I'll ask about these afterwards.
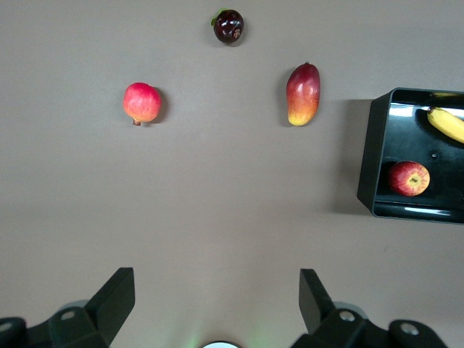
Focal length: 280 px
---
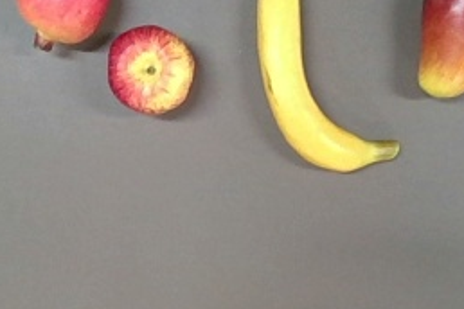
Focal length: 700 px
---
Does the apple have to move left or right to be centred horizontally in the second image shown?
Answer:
right
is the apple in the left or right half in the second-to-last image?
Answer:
right
